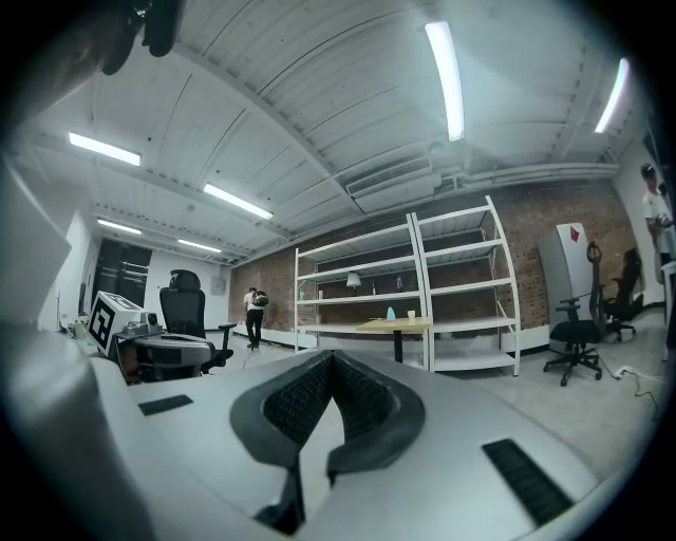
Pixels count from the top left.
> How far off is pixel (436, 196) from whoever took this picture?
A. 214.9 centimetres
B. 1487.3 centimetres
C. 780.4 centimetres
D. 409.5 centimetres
A.
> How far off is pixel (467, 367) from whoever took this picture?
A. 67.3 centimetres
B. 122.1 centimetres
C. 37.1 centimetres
B.
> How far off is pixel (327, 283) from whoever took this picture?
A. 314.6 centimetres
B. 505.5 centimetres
A.
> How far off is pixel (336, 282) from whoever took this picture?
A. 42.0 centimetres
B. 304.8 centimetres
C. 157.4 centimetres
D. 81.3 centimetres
B.
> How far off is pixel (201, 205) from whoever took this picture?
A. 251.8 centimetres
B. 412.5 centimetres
A.
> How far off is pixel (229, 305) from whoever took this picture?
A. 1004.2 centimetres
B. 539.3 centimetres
B.
